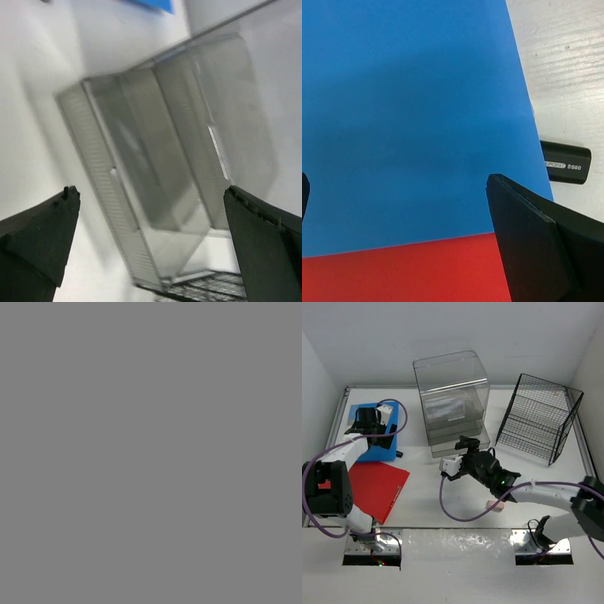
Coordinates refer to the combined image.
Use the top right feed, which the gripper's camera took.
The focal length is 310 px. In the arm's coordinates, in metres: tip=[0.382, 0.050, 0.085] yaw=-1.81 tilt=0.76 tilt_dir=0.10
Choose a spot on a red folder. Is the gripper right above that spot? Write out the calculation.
Red folder: pixel (390, 292)
Where the gripper would land: (429, 154)
Error right in the image: about -0.038 m
Error up in the image: about -0.124 m
Image right, in the arm's axes = (cos(yaw), sin(yaw)) = (cos(-1.81), sin(-1.81)) = (-0.237, -0.972)
Image up, in the arm's axes = (-sin(yaw), cos(yaw)) = (0.972, -0.237)
Move = error right * image right + error up * image up = -0.038 * (-0.237, -0.972) + (-0.124) * (0.972, -0.237) = (-0.112, 0.066) m
New position = tip + move = (0.382, 0.050) + (-0.112, 0.066) = (0.270, 0.116) m
Distance to move = sqrt((-0.112)^2 + 0.066^2) = 0.130 m
Lined up (within 0.02 m)? 0.130 >= 0.02, so no
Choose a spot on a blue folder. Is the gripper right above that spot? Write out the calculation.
Blue folder: pixel (375, 95)
Where the gripper would land: (429, 154)
Error right in the image: about -0.037 m
Error up in the image: about 0.039 m
Image right, in the arm's axes = (cos(yaw), sin(yaw)) = (cos(-1.81), sin(-1.81)) = (-0.237, -0.972)
Image up, in the arm's axes = (-sin(yaw), cos(yaw)) = (0.972, -0.237)
Move = error right * image right + error up * image up = -0.037 * (-0.237, -0.972) + 0.039 * (0.972, -0.237) = (0.047, 0.027) m
New position = tip + move = (0.382, 0.050) + (0.047, 0.027) = (0.429, 0.077) m
Distance to move = sqrt(0.047^2 + 0.027^2) = 0.054 m
Lined up (within 0.02 m)? 0.054 >= 0.02, so no
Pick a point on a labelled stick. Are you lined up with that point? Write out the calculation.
Labelled stick: pixel (564, 162)
Where the gripper would land: (429, 154)
Error right in the image: about 0.085 m
Error up in the image: about -0.003 m
Image right, in the arm's axes = (cos(yaw), sin(yaw)) = (cos(-1.81), sin(-1.81)) = (-0.237, -0.972)
Image up, in the arm's axes = (-sin(yaw), cos(yaw)) = (0.972, -0.237)
Move = error right * image right + error up * image up = 0.085 * (-0.237, -0.972) + (-0.003) * (0.972, -0.237) = (-0.023, -0.082) m
New position = tip + move = (0.382, 0.050) + (-0.023, -0.082) = (0.359, -0.032) m
Distance to move = sqrt((-0.023)^2 + (-0.082)^2) = 0.085 m
Lined up (within 0.02 m)? 0.085 >= 0.02, so no
